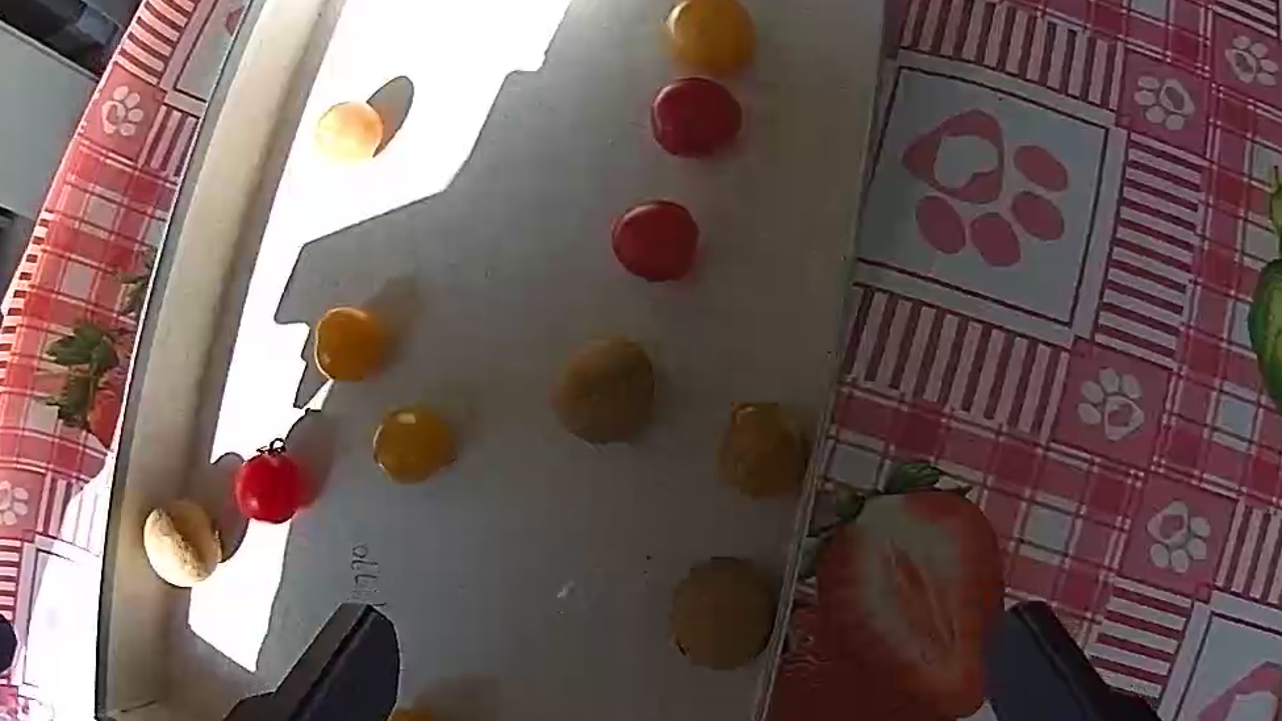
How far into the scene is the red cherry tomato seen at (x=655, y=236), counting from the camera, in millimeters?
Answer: About 203 millimeters
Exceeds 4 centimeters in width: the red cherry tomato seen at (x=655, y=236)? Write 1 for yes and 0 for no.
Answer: 0
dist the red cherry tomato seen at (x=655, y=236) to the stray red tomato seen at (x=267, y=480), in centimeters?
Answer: About 13.5 centimeters
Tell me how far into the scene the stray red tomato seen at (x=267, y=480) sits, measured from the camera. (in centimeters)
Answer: About 21.7 centimeters
